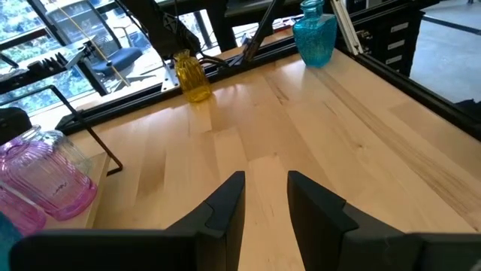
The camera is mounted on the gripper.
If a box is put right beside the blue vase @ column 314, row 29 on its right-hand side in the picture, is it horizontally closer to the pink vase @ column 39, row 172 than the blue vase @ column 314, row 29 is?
No
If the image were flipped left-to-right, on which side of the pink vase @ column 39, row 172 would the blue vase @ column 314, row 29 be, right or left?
Left
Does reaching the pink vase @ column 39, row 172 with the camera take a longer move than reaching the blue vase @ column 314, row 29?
No
